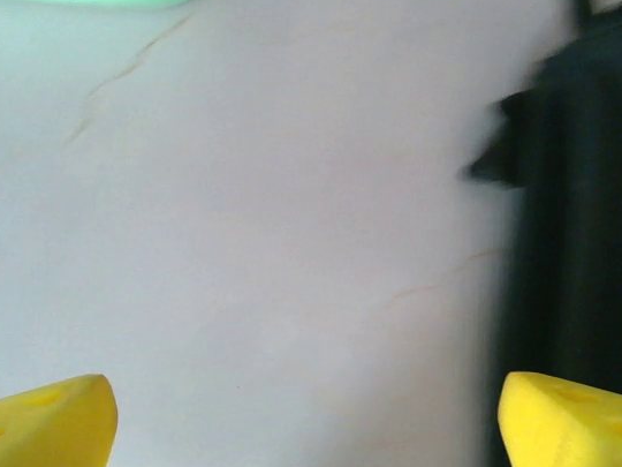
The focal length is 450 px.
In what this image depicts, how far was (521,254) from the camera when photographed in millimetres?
226

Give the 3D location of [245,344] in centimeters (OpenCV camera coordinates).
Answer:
(-3.2, 5.3, 21.9)

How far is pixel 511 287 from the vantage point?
22.6 cm

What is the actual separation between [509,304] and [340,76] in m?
0.153

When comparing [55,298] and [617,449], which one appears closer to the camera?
[617,449]

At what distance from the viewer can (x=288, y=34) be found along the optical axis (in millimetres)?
259

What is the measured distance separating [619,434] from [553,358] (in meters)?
0.144

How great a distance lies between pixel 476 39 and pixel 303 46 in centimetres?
11.0

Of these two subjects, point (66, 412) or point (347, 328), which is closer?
point (66, 412)

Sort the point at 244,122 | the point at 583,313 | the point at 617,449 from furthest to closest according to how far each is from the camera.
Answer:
the point at 244,122 → the point at 583,313 → the point at 617,449

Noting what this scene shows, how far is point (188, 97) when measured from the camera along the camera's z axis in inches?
9.46

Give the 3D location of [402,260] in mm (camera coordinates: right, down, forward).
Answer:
(48, 14, 242)

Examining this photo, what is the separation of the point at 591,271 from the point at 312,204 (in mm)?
131

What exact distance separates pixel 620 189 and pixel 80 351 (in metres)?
0.255

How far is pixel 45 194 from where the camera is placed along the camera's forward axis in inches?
8.56

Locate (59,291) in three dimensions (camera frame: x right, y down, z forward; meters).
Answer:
(-0.119, 0.027, 0.209)

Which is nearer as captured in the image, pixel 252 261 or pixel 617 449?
pixel 617 449

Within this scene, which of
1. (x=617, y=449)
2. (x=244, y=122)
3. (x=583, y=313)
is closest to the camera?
(x=617, y=449)

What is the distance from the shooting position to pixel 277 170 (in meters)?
0.240

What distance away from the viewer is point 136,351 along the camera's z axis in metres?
0.210

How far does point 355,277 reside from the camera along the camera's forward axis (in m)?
0.235

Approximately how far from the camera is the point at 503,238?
0.834ft

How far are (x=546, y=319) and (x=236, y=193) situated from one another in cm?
16.0
